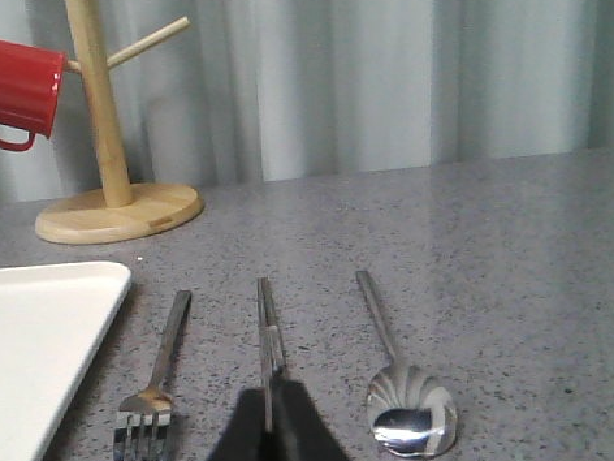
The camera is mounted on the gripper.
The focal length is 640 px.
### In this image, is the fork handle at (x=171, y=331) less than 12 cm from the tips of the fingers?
no

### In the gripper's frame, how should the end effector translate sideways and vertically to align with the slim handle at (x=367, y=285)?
To center the slim handle at (x=367, y=285) on the tool axis, the gripper moves 6.1 cm to the right and 8.5 cm down.

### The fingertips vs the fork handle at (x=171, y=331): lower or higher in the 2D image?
In the 2D image, the fingertips appear lower than the fork handle at (x=171, y=331).

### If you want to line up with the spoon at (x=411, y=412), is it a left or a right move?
Going by the photo, right.

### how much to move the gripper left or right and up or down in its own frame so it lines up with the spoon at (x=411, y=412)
Aligning the claw with the spoon at (x=411, y=412) in the gripper frame takes 5.8 cm to the right and 8.3 cm down.

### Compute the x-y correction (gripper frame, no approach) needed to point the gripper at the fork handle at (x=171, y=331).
Go 5.6 cm to the left and 9.7 cm down.

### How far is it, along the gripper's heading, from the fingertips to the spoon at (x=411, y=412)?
About 12.9 cm along the axis.

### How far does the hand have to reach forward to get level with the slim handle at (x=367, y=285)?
26.9 cm from the fingertips.

